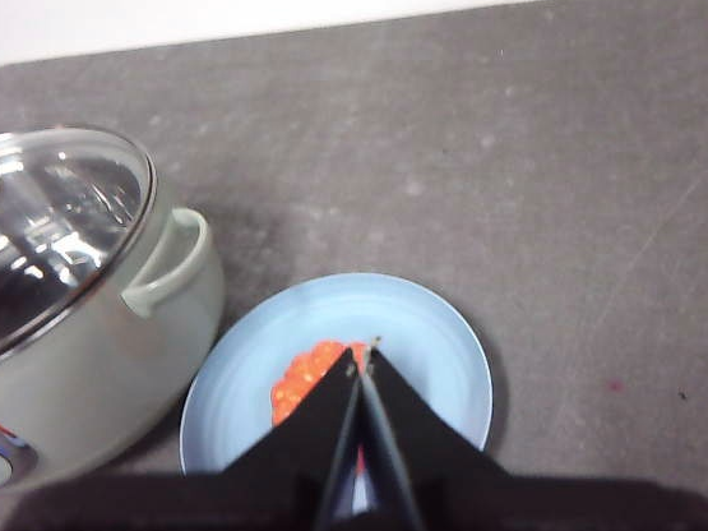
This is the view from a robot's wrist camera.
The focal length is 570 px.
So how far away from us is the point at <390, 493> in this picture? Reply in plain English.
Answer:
9.0 cm from the camera.
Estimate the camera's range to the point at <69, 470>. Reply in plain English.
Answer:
Close to 35.8 cm.
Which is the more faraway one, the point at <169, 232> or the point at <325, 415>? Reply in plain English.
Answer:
Farther: the point at <169, 232>
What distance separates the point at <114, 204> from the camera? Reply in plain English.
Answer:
It's about 45.8 cm away.
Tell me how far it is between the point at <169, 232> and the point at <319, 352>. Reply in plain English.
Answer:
Looks like 12.2 cm.
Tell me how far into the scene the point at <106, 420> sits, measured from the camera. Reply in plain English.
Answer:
I'd say 35.1 cm.
